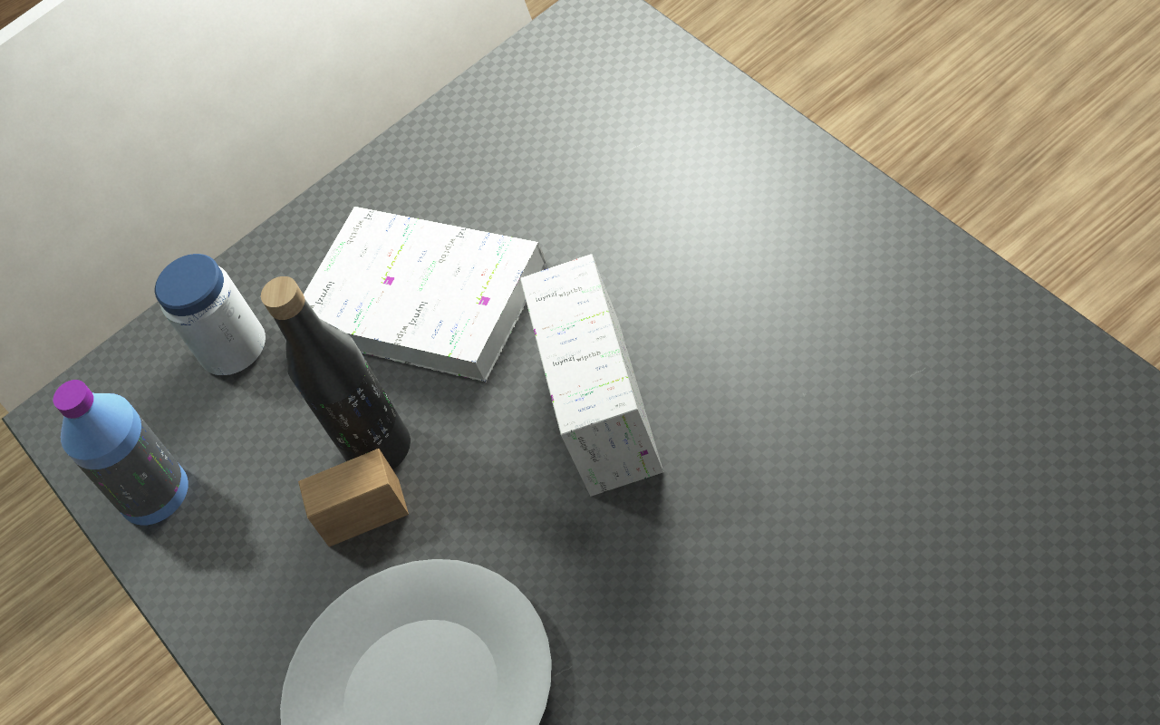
What distance is the box at x=590, y=376 from the camera at?
(a) 5.13 m (b) 3.39 m (c) 1.48 m (d) 2.24 m
(c) 1.48 m
Find the distance between the bottle at x=335, y=378 and the camera.
(a) 0.84 m (b) 1.49 m
(b) 1.49 m
Depth-wise, which is further back, the spot at x=265, y=208 or the block at x=352, y=497?
(a) the block at x=352, y=497 (b) the spot at x=265, y=208
(b) the spot at x=265, y=208
Say which is more distant from the camera: the spot at x=1, y=614 or the spot at x=579, y=401.
(a) the spot at x=579, y=401 (b) the spot at x=1, y=614
(b) the spot at x=1, y=614
